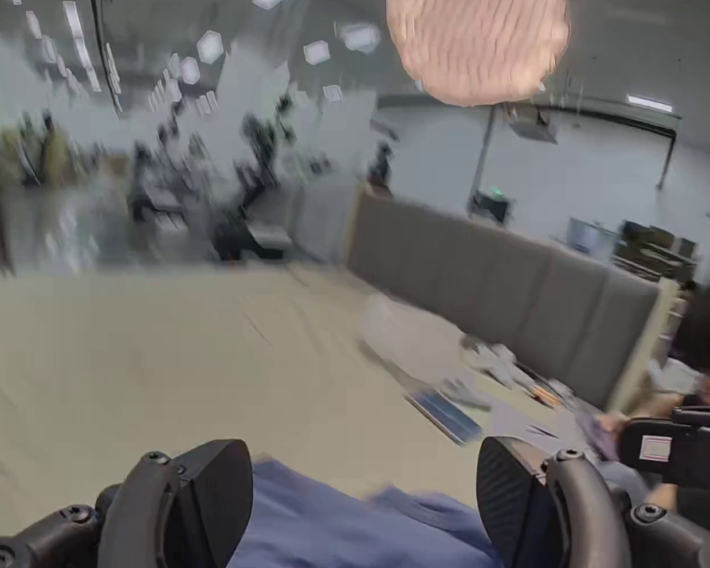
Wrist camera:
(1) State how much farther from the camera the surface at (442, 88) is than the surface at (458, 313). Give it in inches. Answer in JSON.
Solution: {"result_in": 11.6}
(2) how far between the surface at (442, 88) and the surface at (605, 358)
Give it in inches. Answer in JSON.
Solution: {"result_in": 51.1}
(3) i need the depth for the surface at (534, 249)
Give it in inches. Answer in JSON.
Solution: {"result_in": 32.6}
